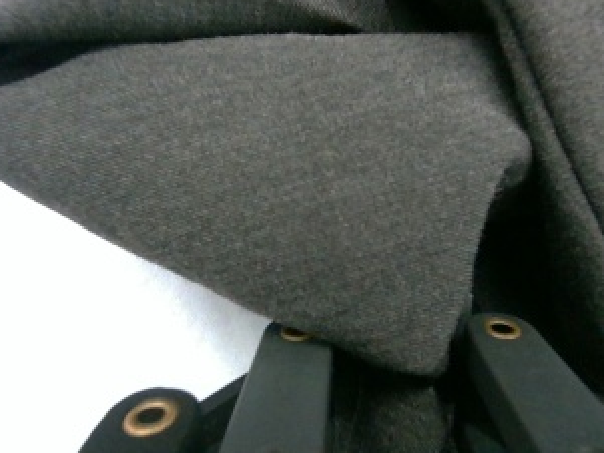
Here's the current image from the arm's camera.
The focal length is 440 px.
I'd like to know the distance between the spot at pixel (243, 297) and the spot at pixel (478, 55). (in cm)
Approx. 6.1 cm
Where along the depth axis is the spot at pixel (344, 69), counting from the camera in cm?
Approx. 7.7 cm
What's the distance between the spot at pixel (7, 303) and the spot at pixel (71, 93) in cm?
Approx. 7.2 cm
